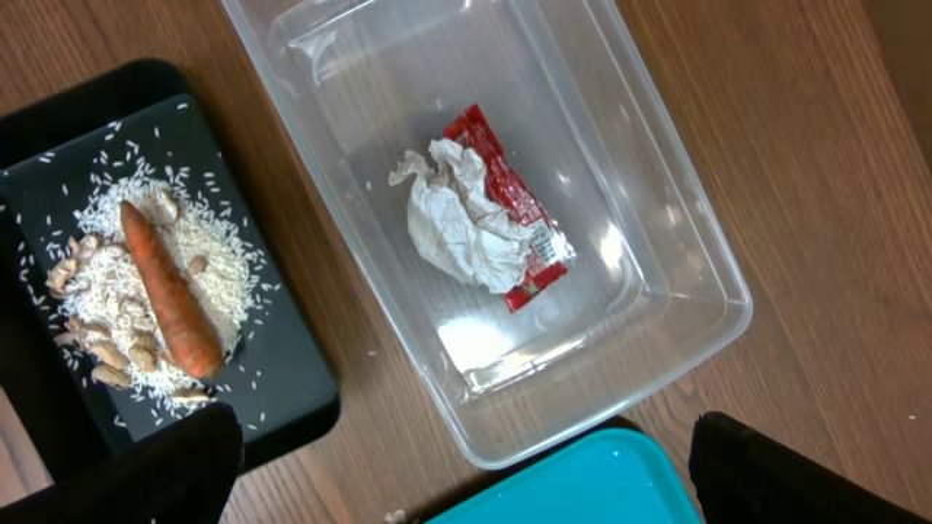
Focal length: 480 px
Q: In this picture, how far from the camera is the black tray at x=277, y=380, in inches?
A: ~13.6 in.
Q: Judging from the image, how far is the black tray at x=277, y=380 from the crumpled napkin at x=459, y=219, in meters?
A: ~0.185 m.
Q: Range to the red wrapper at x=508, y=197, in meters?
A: ~0.295 m.
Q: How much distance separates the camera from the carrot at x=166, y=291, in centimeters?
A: ~31.3 cm.
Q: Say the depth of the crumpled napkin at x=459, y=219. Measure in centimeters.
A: ~29.2 cm.
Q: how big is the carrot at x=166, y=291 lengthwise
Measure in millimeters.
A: ~125 mm.
